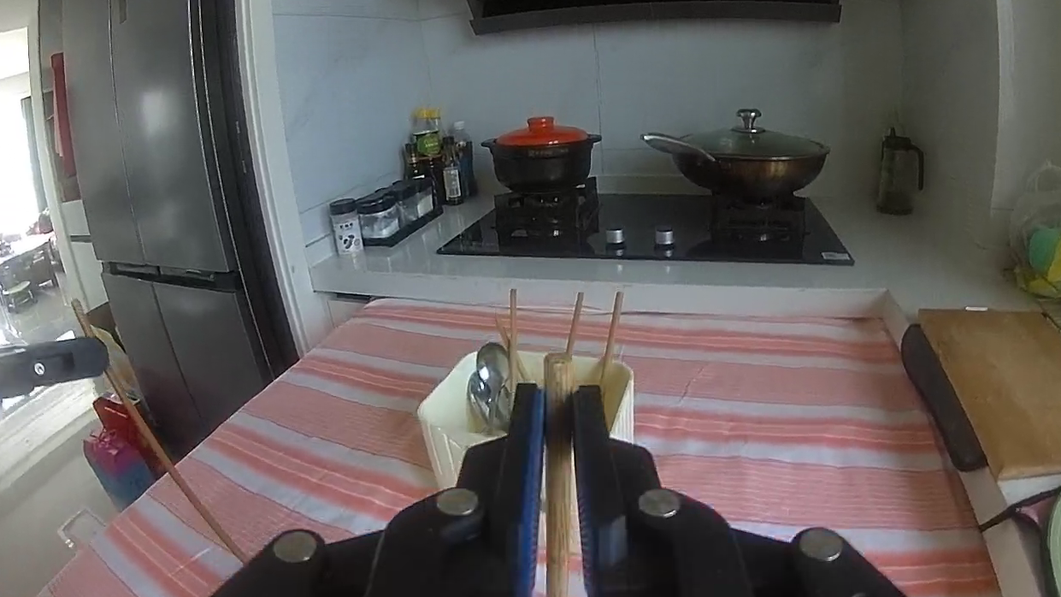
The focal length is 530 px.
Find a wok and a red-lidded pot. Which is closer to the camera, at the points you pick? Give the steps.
Wok: pixel (751, 163), depth ≈ 85.0 cm
Red-lidded pot: pixel (546, 156), depth ≈ 101.8 cm
Depths: 85.0 < 101.8
Answer: wok
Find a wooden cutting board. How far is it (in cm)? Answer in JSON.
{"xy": [998, 371], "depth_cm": 41.5}
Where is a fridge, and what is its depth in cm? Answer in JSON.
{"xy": [162, 233], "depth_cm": 101.9}
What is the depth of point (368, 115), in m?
1.141
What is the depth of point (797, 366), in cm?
62.6
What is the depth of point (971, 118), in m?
0.709
